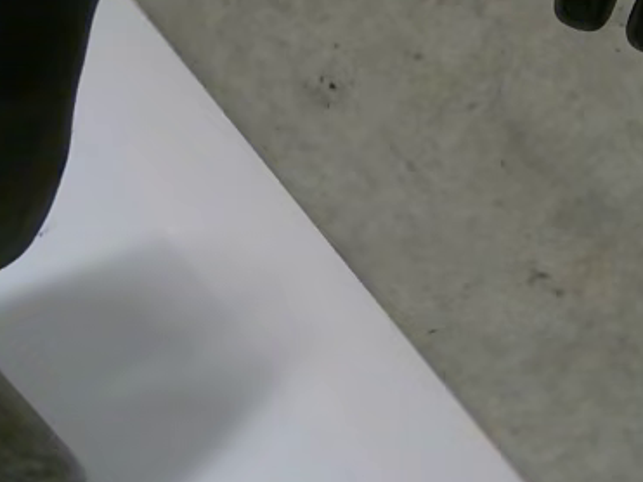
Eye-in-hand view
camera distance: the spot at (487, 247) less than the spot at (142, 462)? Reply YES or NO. NO.
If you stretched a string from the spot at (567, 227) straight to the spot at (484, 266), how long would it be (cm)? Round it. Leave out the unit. 7
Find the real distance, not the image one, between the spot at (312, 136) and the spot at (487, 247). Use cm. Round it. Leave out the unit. 15
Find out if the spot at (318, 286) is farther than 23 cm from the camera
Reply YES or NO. YES.
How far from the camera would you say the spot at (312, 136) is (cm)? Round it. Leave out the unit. 51
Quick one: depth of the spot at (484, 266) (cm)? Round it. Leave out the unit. 49
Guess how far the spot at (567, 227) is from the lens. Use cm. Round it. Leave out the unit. 47
